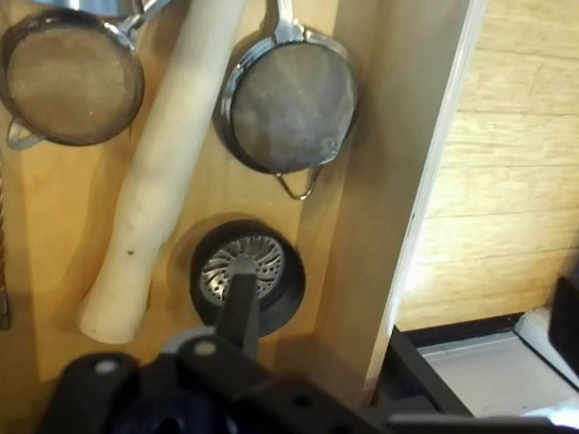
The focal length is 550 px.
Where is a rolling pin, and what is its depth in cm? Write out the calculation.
Location: (158, 178)
Endpoints: (141, 137), (197, 156)
Size in pixels = √((197 - 141)² + (156 - 137)²) = 59 px
True size ≈ 3.3 cm
Depth = focal length · true size / size in pixels = 550 · 3.3 / 59 = 30.8 cm
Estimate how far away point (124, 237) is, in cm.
33.0
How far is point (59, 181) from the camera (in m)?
0.333
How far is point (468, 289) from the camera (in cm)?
152.5
